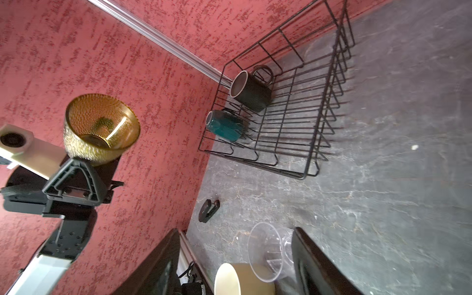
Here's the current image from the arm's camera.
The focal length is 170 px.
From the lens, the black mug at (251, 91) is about 464 millimetres away.
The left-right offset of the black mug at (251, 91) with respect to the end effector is 47 millimetres to the right.
